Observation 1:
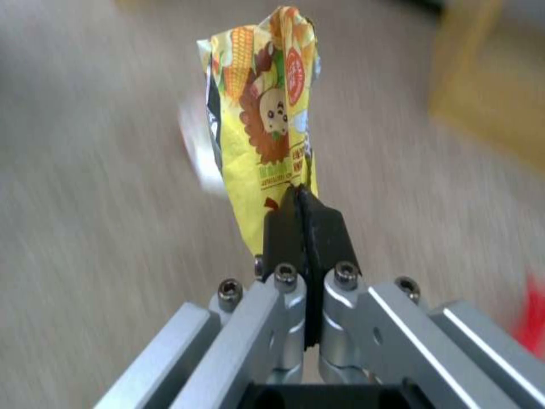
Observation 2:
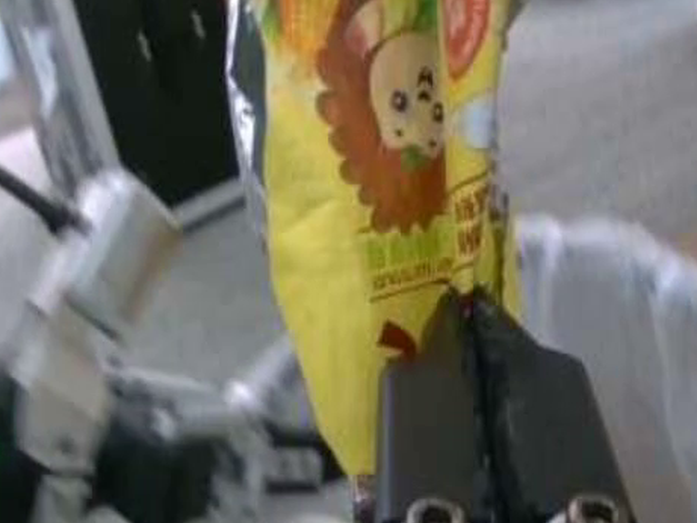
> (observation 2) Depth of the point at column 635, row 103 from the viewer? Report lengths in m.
1.367 m
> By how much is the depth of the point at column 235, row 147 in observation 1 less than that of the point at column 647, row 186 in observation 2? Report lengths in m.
0.970 m
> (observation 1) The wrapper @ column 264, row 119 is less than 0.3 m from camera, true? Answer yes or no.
yes
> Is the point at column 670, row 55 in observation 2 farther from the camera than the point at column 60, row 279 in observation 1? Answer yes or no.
yes
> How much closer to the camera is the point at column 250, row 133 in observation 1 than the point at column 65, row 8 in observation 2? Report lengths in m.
1.181 m
